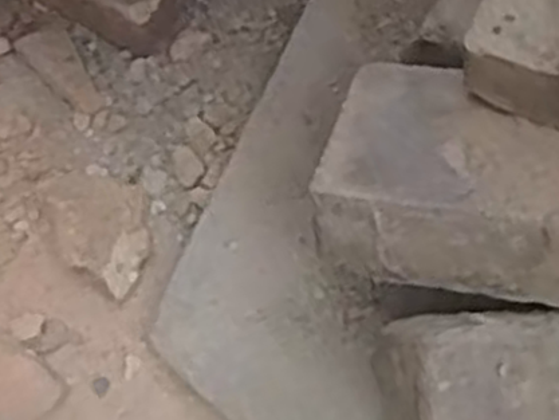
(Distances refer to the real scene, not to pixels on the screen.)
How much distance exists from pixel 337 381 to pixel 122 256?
0.14 meters

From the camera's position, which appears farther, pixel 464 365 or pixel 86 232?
pixel 86 232

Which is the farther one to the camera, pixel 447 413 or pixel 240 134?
pixel 240 134

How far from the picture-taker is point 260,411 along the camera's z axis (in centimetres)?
53.6

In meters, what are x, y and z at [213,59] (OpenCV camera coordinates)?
(-0.039, -0.090, 0.588)

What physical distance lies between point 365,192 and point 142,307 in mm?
163

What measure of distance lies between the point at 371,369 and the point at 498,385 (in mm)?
113

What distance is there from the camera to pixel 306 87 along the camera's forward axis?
57.7cm

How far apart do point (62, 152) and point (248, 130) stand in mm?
111

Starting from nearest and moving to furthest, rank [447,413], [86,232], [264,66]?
[447,413] < [86,232] < [264,66]

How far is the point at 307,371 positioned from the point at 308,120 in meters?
0.14

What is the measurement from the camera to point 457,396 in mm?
447

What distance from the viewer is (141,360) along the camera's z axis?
0.55m

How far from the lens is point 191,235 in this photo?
1.856 ft

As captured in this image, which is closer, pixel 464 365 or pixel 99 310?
pixel 464 365

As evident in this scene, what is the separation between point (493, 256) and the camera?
465 mm

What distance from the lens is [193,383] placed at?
53.7 centimetres

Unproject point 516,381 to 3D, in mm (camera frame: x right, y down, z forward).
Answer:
(106, 77, 450)

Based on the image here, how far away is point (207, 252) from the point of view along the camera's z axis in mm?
552

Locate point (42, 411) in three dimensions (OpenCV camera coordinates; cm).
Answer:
(-12.9, 11.0, 53.2)

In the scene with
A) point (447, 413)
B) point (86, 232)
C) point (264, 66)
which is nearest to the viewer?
point (447, 413)

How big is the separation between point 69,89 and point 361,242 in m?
0.20

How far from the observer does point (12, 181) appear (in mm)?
569
